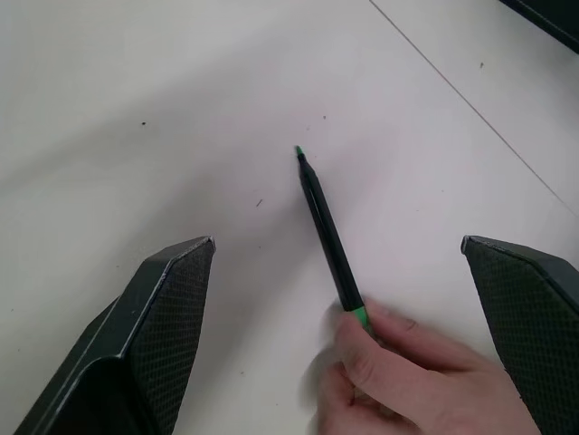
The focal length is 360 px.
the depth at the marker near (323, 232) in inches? 7.8
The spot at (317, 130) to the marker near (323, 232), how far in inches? 2.5
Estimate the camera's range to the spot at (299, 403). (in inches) 7.2
